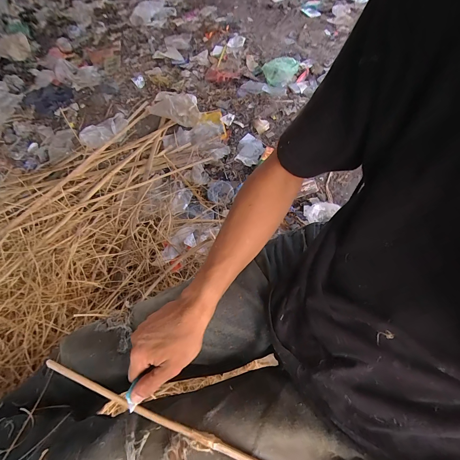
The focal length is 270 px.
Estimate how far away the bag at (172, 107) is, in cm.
109.2
